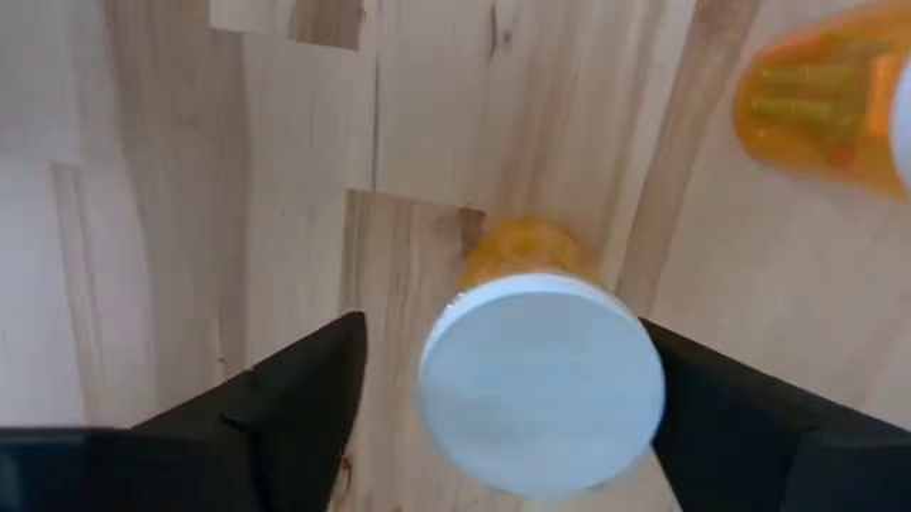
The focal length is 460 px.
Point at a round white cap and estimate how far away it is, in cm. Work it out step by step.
Location: (543, 374)
Edge pixels: (419, 385), (664, 385)
Size in pixels = 664 - 419 = 245 px
Real size ~ 4.2 cm
Depth = focal length * real size / size in pixels = 460 * 4.2 / 245 = 7.9 cm
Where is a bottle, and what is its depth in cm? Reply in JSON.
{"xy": [823, 93], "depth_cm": 10.0}
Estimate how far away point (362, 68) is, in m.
0.132
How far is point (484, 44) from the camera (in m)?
0.127
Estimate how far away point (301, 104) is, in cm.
13.6
